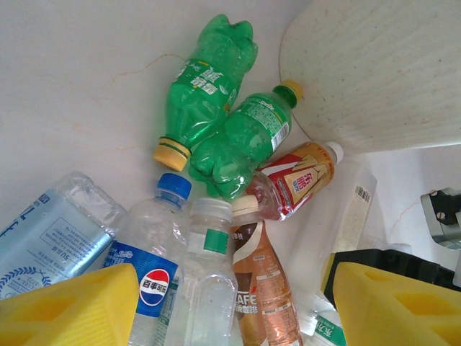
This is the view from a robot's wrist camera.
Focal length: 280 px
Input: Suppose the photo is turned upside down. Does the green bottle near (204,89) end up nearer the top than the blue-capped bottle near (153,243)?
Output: No.
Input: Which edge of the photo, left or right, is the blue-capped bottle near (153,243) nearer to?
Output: Left.
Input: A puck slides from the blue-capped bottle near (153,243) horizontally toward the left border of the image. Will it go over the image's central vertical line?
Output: No.
